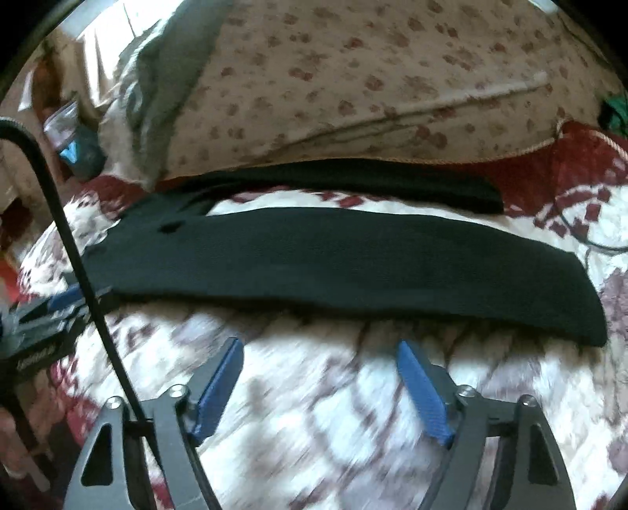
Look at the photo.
Q1. Checking: how far is the spot at column 272, row 73 from my camera right now? Answer in inches. Digits only.
A1. 11.3

Q2. What's the z-distance of the spot at column 477, row 328 from the camera? Answer in inches. Digits only.
A2. 4.8

Q3. Which has the lower depth value, the spot at column 254, row 468 or the spot at column 498, row 133?
A3. spot at column 254, row 468

Q4. Can you measure the spot at column 254, row 468 to the spot at column 172, row 383? Answer in inches. Digits only.
A4. 3.2

Q5. What's the range from the camera to the spot at column 164, row 297? Answer in inches. Digits only.
A5. 7.0

Q6. Estimate the distance from the camera to the spot at column 172, row 383. Answer in inches. Digits only.
A6. 5.2

Q7. distance from camera to the spot at column 207, row 386? Answer in inches. Digits only.
A7. 3.0

Q8. Estimate the real-world distance between the spot at column 164, row 297 and the spot at column 477, row 328. Answer in inches. Digits only.
A8. 9.2

